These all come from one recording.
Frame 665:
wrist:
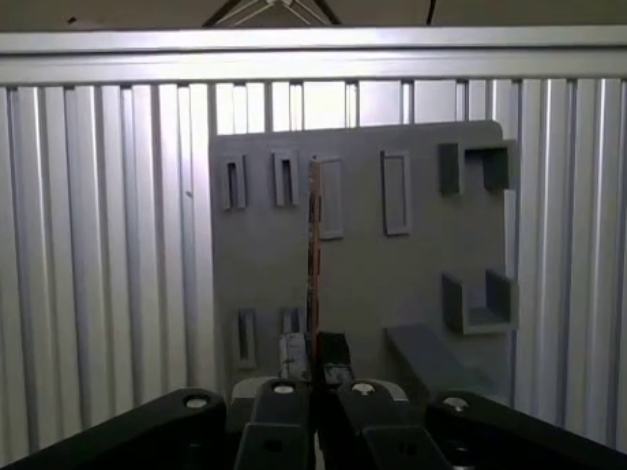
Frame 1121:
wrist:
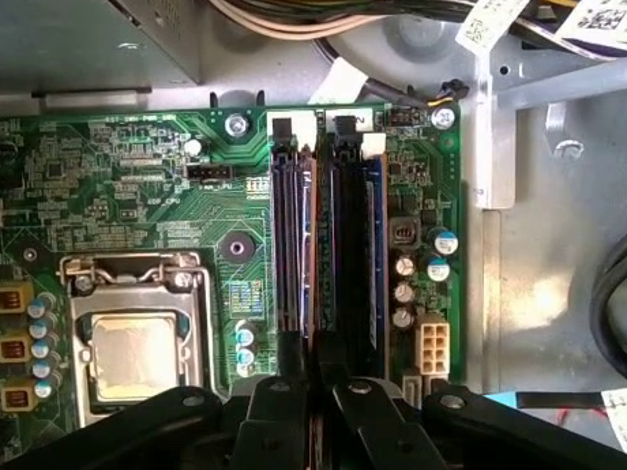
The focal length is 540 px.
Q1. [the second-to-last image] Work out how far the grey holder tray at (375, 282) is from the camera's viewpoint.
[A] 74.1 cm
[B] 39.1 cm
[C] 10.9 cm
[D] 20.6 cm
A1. [B]

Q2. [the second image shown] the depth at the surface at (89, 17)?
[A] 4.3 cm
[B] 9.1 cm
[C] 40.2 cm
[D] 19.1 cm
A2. [B]

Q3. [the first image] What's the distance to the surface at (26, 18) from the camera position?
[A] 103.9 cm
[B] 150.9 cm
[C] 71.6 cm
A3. [A]

